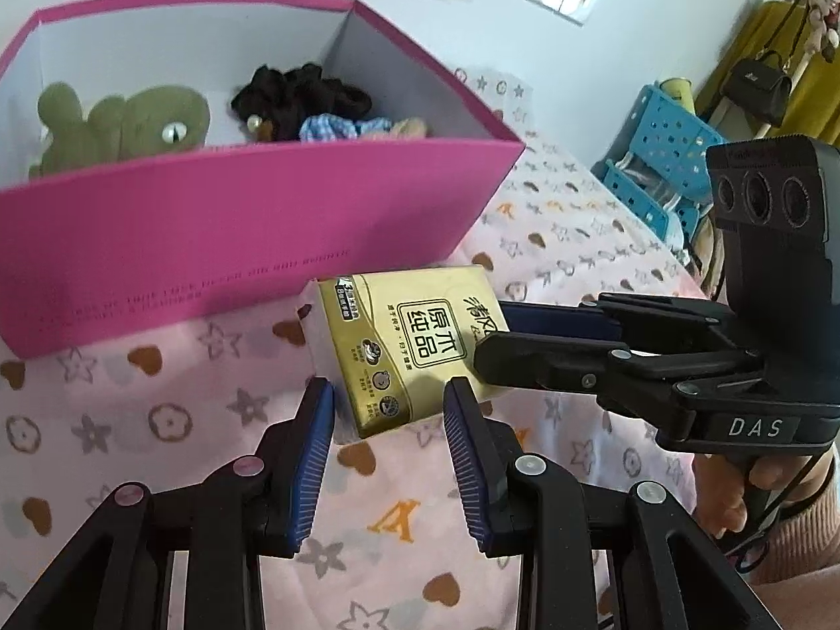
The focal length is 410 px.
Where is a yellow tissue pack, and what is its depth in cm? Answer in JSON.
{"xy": [387, 337], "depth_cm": 12.7}
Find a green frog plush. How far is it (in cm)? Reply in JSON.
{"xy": [166, 118], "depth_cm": 21.1}
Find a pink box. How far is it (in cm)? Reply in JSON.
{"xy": [107, 250], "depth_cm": 13.3}
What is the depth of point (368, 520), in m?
0.16
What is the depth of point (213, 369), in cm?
18.6
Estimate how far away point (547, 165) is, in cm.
47.4
